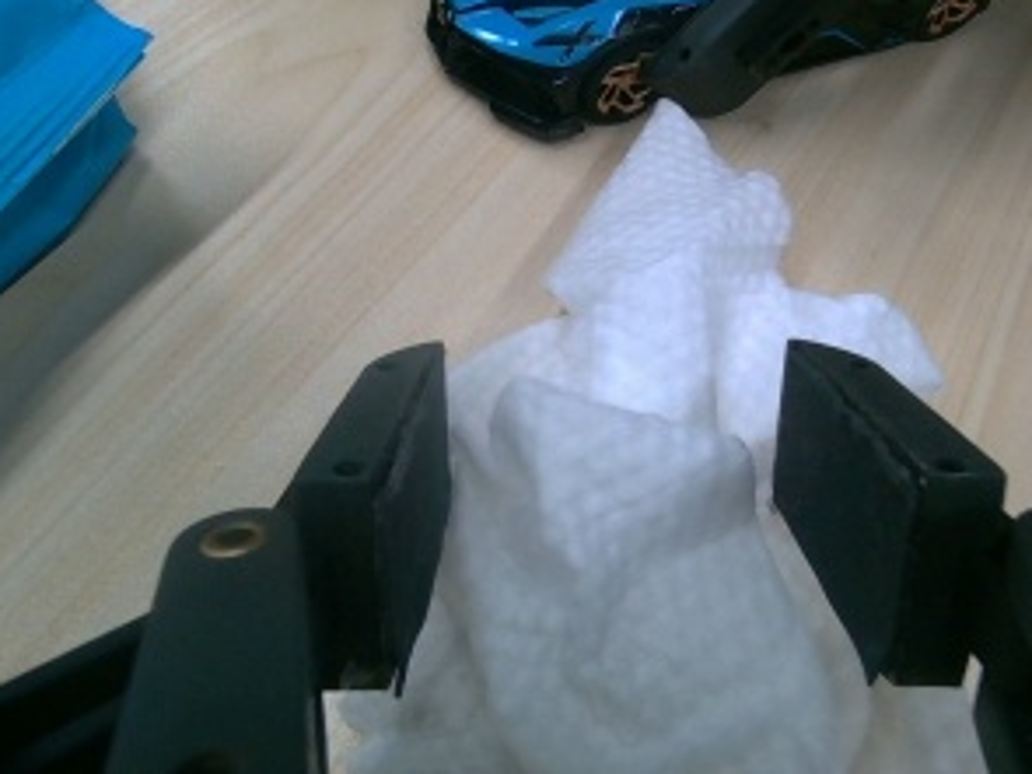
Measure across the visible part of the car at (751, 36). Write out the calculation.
True span: about 13.0 cm
Edge pixels: (428, 36), (942, 36)
Span in the image = 942 - 428 = 514 px
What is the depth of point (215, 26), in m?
0.18
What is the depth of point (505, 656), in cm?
8.0
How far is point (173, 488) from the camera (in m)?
0.13
